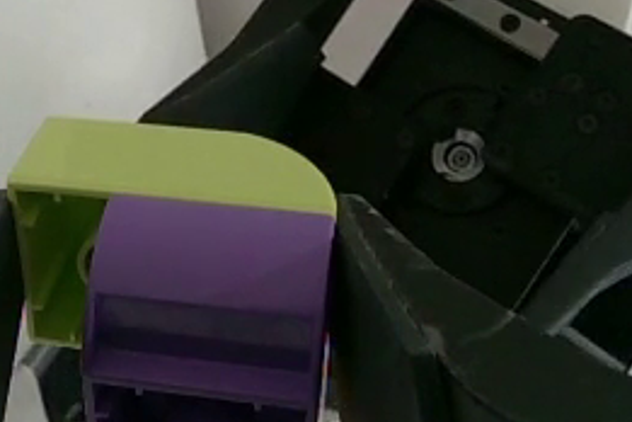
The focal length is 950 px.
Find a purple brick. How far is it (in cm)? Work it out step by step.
Position in the image: (207, 306)
Edges: (84, 369), (321, 389)
Span in pixels = √((321 - 84)² + (389 - 369)²) = 238 px
Physical span ≈ 3.2 cm
Distance = focal length × physical span / span in pixels = 950 × 3.2 / 238 = 12.8 cm
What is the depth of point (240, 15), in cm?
78.6
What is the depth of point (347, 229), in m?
0.127
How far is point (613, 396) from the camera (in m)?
0.071
